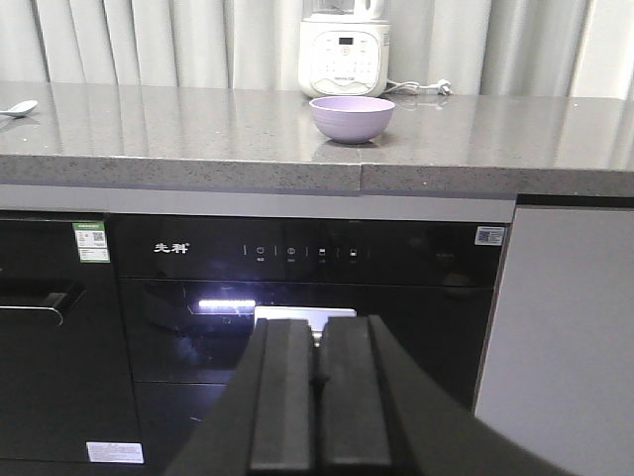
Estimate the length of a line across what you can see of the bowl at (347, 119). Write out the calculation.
Actual span: about 11.6 cm
Edge pixels: (314, 119), (389, 119)
Span in the image = 389 - 314 = 75 px
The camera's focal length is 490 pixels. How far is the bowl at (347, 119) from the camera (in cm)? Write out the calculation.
Depth = focal length * actual span / span in the image = 490 * 11.6 / 75 = 75.8 cm
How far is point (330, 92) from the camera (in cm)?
109.1
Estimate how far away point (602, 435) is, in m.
0.872
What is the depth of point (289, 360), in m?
0.096
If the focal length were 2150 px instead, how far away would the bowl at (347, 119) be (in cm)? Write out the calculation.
Depth = focal length * actual span / span in the image = 2150 * 11.6 / 75 = 332.5 cm
